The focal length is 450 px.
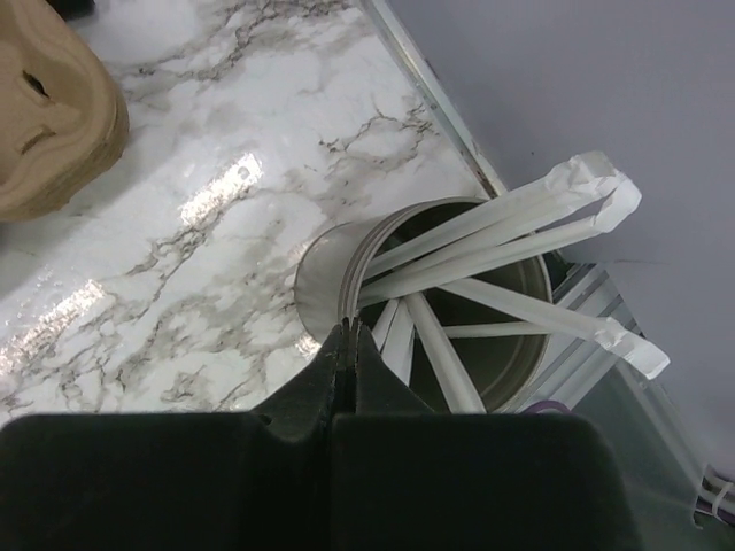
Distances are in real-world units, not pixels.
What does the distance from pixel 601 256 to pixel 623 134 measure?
0.450 feet

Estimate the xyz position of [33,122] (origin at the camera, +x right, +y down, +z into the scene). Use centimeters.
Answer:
(-18.7, -8.6, 24.8)

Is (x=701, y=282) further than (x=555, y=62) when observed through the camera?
Yes

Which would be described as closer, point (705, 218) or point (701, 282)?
point (705, 218)

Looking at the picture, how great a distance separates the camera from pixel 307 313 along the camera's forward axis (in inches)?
13.09

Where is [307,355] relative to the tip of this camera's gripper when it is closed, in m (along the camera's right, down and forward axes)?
(-0.042, 0.039, 0.194)

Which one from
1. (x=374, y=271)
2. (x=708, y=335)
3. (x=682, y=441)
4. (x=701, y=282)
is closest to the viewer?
(x=374, y=271)

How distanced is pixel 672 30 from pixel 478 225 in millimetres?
134

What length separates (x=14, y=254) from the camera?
0.28 meters

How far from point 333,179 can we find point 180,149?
0.11 m

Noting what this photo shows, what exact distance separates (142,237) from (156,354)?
0.267 ft

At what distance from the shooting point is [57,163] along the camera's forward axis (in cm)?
21.9

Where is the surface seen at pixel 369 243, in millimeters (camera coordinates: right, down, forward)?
(-1, -15, 199)

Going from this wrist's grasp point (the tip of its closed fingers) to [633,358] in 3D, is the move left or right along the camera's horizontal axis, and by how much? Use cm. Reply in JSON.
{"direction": "right", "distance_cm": 10.2}

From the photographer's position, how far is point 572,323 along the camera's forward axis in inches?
7.26

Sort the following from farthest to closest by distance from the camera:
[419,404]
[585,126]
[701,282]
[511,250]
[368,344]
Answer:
[701,282], [585,126], [511,250], [368,344], [419,404]

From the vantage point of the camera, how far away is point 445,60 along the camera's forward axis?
358 millimetres

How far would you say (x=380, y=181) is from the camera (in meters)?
0.35

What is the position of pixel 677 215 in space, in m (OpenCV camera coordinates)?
(0.197, -0.040, 0.286)

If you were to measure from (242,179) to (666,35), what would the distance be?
0.26 m

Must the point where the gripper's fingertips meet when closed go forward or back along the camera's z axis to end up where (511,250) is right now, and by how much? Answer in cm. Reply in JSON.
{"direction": "forward", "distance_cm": 5.5}

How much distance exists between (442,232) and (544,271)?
53 millimetres

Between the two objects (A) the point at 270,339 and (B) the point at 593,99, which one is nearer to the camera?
(B) the point at 593,99

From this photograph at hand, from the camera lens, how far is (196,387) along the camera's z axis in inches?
12.60

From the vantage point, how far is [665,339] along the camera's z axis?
39.4cm

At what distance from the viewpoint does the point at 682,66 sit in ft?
0.72

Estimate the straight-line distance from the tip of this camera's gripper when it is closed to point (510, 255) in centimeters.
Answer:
9.6
